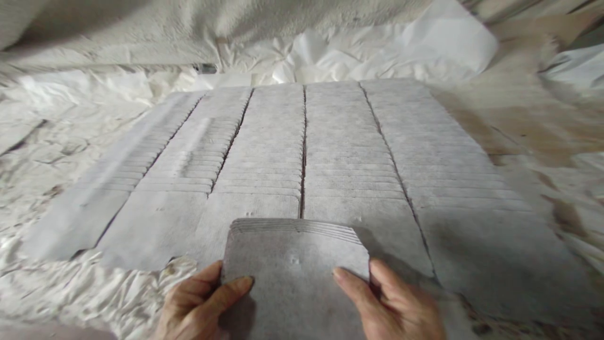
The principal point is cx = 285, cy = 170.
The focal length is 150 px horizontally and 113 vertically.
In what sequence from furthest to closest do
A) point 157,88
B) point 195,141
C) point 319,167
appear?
1. point 157,88
2. point 195,141
3. point 319,167

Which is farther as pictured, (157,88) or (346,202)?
(157,88)

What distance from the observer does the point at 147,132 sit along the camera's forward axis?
1.323 feet

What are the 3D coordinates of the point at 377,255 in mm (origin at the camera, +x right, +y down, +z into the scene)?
(122, 150, 201)

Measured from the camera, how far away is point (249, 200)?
0.259 meters

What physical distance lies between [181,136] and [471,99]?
30.71 inches

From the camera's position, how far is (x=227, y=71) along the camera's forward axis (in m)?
0.548

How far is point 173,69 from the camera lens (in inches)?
22.69

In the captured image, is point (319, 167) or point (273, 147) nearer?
point (319, 167)

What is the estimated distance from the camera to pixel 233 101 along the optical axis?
1.490 feet

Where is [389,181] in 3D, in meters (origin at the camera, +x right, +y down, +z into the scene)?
(0.176, 0.025, 0.257)

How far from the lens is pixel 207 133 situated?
0.369 m

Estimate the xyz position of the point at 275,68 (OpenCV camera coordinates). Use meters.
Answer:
(-0.034, -0.466, 0.522)

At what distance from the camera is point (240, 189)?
0.892 feet

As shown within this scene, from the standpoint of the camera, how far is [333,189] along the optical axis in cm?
25.8

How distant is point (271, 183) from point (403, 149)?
0.268 m

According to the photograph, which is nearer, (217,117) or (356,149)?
(356,149)

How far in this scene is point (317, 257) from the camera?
182mm

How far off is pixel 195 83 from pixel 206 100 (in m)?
0.188

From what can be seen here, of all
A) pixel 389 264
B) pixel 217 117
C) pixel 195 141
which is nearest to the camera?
pixel 389 264

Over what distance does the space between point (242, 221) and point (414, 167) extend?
1.005 ft

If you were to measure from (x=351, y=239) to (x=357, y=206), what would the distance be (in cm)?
8.2

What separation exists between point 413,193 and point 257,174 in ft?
0.868
